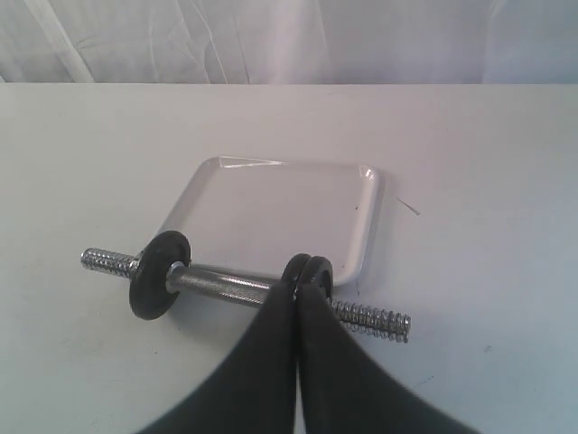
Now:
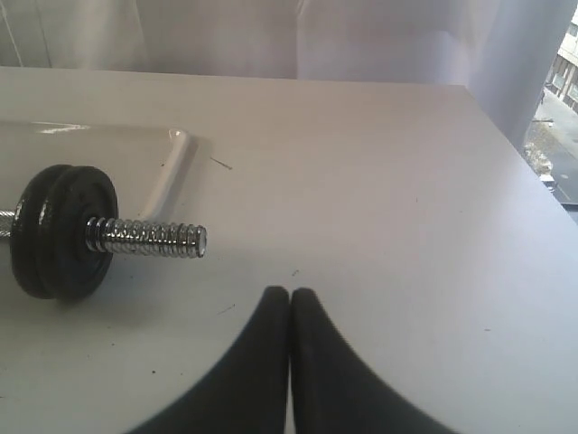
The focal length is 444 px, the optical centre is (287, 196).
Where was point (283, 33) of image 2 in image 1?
[471, 37]
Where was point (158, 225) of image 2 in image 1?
[372, 310]
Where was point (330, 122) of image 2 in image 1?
[522, 151]
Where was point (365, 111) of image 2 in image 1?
[563, 134]
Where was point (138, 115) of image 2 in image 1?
[328, 141]
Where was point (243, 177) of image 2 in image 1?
[431, 227]
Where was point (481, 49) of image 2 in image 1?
out of view
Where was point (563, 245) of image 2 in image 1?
out of view
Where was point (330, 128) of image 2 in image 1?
[521, 161]
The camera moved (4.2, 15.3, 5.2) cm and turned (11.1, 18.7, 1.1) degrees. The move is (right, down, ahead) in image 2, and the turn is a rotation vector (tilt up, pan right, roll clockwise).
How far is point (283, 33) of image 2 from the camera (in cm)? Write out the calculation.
Match in image 1: (471, 37)
Lens distortion: small
With the camera's turn undone = (471, 37) rotated by (-11.1, -18.7, -1.1) degrees = (310, 135)
Parallax in y = 135 − 33 = 102 px
Pixels from centre = 135 − 196 = -61 px
Depth = (focal length × move down − pixels from centre × move ahead) / parallax = (444 × 15.3 − (-61) × 5.2) / 102 = (6793.2 − (-317.2)) / 102 = 7110.4 / 102 = 69.7 cm
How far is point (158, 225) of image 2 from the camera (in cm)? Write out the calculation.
Match in image 1: (372, 310)
Lens distortion: small
With the camera's turn undone = (372, 310) rotated by (-11.1, -18.7, -1.1) degrees = (229, 406)
Parallax in y = 406 − 225 = 181 px
Pixels from centre = 406 − 196 = 210 px
Depth = (focal length × move down − pixels from centre × move ahead) / parallax = (444 × 15.3 − 210 × 5.2) / 181 = (6793.2 − 1092) / 181 = 5701.2 / 181 = 31.5 cm
